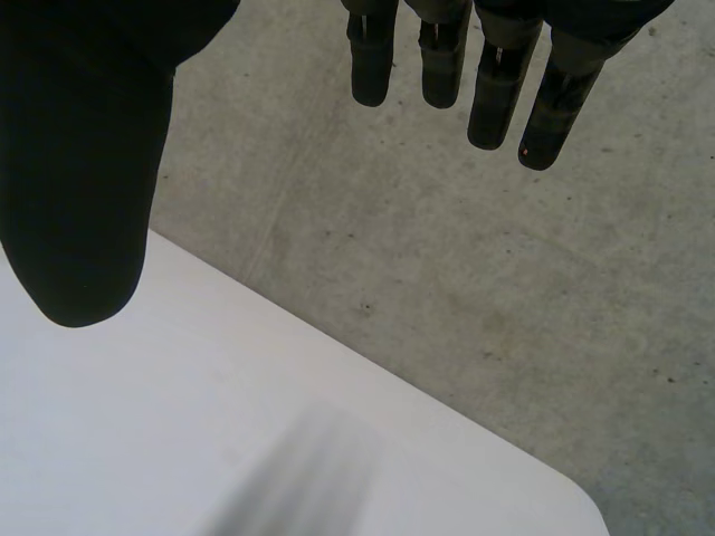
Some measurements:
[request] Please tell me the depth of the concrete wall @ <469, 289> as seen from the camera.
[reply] roughly 67.6 cm
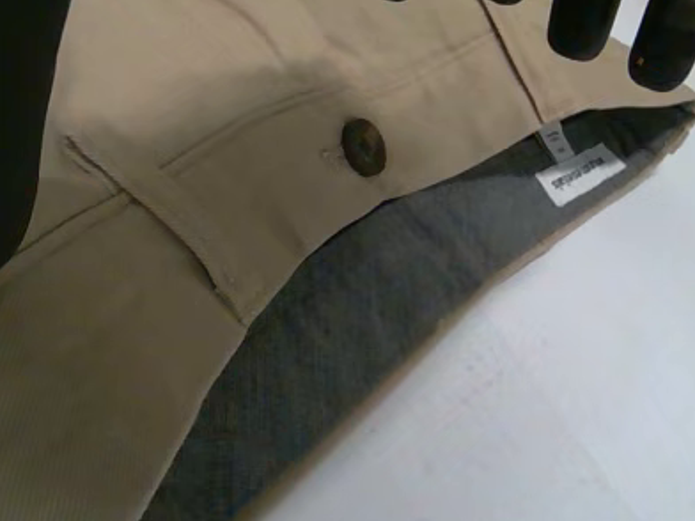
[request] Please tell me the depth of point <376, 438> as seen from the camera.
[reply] roughly 18.1 cm
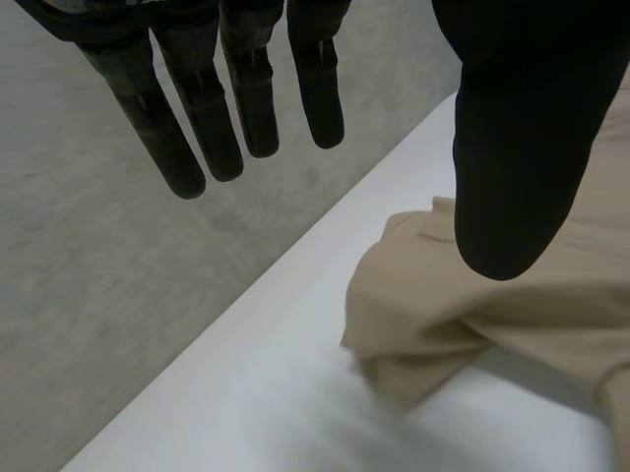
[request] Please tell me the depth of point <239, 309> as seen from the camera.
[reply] roughly 59.3 cm
